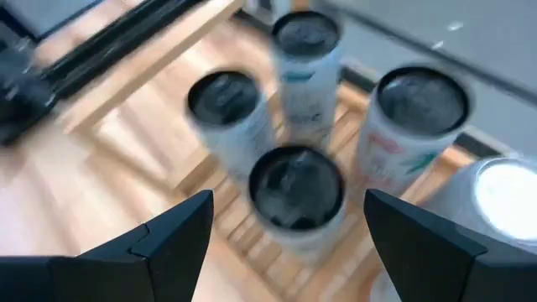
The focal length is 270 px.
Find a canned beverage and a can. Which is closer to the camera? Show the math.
Canned beverage: pixel (306, 33), depth ~ 20.9 cm
Can: pixel (420, 109), depth ~ 16.7 cm
Comparison: 16.7 < 20.9
Answer: can
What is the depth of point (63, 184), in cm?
37.4
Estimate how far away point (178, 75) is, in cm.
43.5
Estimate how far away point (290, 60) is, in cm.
20.1
